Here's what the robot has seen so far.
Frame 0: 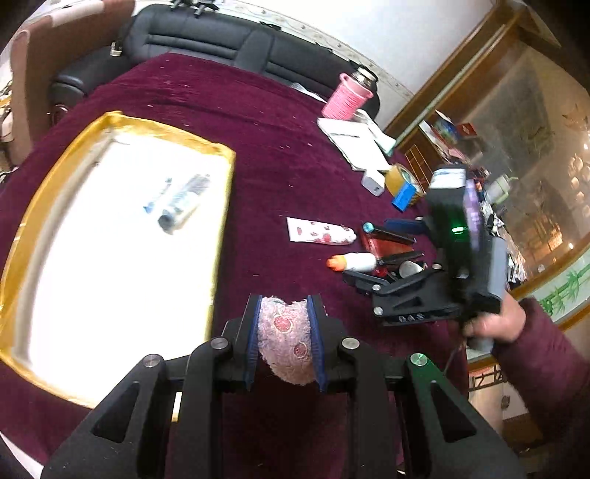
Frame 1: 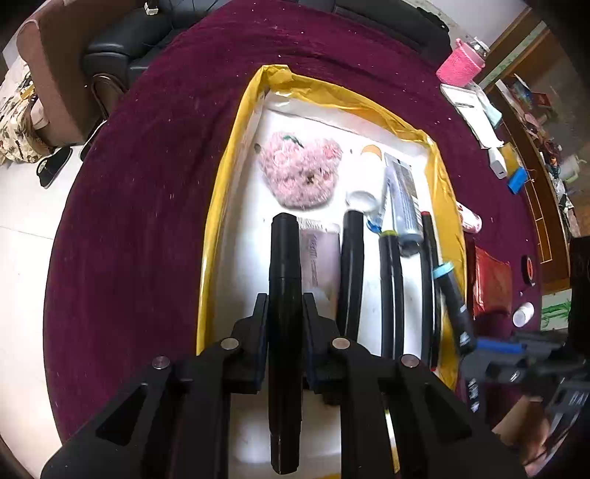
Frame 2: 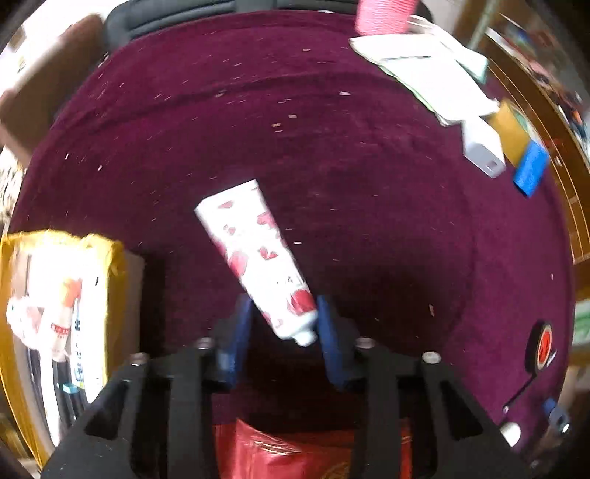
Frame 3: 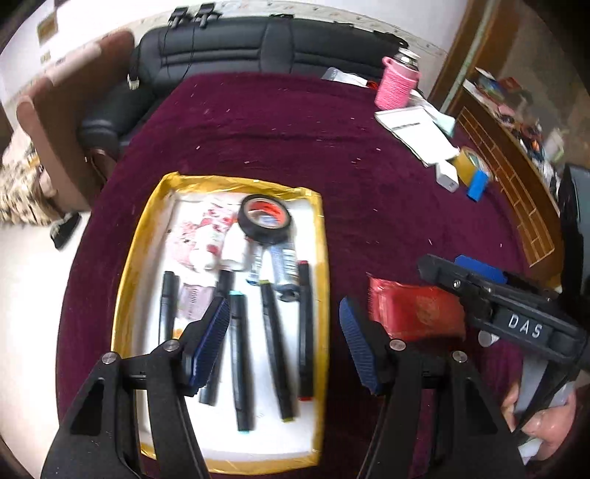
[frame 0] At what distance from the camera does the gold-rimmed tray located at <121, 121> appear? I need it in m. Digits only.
0.196

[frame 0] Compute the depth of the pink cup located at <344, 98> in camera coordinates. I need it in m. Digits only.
0.482

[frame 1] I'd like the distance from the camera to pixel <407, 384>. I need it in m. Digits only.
0.053

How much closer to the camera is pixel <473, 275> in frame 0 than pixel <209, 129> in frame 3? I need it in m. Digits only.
0.231

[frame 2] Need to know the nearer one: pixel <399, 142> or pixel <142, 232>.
pixel <142, 232>

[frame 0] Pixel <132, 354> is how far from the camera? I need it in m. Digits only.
0.136

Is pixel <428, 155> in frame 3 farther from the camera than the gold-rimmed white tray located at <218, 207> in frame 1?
yep

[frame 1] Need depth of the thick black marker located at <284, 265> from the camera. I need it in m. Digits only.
0.109

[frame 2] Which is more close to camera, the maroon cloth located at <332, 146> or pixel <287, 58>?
maroon cloth located at <332, 146>

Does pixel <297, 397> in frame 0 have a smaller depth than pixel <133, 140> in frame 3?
yep

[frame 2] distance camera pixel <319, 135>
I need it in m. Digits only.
0.158

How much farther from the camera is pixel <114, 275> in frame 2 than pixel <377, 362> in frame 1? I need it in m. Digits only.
0.026

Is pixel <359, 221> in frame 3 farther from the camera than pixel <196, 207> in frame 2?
yep

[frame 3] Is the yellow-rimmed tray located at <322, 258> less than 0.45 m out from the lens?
yep

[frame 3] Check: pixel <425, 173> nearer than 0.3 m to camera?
nope

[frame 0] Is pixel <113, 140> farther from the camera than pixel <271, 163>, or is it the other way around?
pixel <271, 163>

